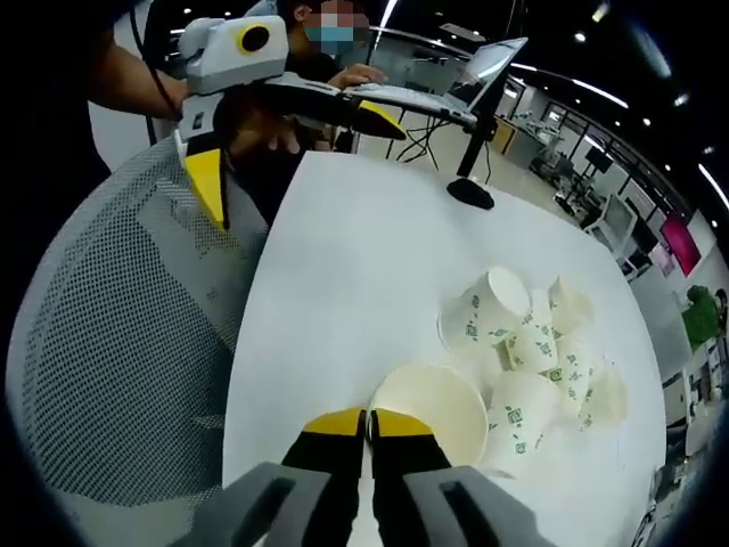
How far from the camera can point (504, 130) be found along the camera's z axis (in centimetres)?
325.1

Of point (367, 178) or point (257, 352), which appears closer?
point (257, 352)

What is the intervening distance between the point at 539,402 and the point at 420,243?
0.807 ft

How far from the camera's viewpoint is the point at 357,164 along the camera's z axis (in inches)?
16.78

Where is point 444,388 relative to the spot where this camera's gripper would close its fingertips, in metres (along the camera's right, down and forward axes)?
(0.036, 0.002, 0.002)

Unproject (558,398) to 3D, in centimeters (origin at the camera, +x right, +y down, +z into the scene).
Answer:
(17.3, 9.5, 14.6)

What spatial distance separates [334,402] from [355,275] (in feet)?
0.455

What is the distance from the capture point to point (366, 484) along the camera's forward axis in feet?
0.482

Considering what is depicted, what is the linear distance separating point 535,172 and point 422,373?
5.581 metres

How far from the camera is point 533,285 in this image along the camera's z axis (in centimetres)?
32.7

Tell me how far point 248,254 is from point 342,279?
0.118 meters

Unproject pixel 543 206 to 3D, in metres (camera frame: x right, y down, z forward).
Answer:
(2.587, -1.236, 2.596)

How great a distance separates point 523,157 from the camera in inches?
133.10

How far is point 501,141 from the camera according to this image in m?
3.395

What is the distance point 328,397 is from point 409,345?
9.2cm

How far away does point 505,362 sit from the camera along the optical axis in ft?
0.770

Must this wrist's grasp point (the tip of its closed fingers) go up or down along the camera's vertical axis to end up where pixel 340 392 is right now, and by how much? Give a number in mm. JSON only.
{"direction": "down", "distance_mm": 30}

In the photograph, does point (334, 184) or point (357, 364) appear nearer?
point (357, 364)

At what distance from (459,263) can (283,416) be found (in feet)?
0.923

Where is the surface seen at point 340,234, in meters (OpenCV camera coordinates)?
(-0.032, -0.074, 0.299)

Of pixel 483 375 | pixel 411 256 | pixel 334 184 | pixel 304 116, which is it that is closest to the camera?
pixel 304 116

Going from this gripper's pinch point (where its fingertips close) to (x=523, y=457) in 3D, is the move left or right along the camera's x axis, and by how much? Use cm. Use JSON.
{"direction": "right", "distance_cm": 11.3}

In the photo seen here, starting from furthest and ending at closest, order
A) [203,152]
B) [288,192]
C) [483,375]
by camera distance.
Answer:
[288,192] > [483,375] > [203,152]

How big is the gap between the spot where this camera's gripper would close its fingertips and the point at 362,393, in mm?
74

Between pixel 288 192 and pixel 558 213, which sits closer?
pixel 288 192

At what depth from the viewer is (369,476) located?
15.1cm

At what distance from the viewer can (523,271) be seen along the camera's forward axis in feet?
1.113
